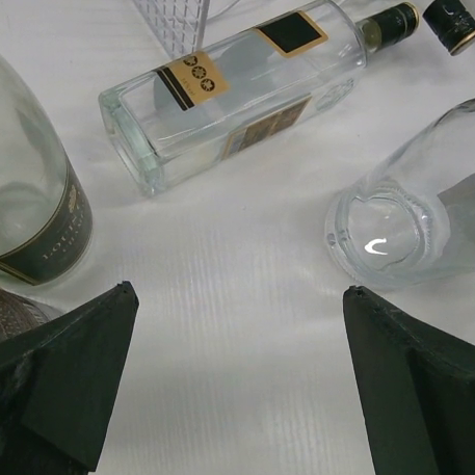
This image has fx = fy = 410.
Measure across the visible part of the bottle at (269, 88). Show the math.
Actual size: about 7.7 cm
Opposite edges: (243, 32), (288, 127)
Size in pixels = sqrt((288 - 243)^2 + (127 - 32)^2) = 105 px
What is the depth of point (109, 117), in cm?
25.9
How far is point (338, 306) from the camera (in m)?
0.32
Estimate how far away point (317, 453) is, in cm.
28.9
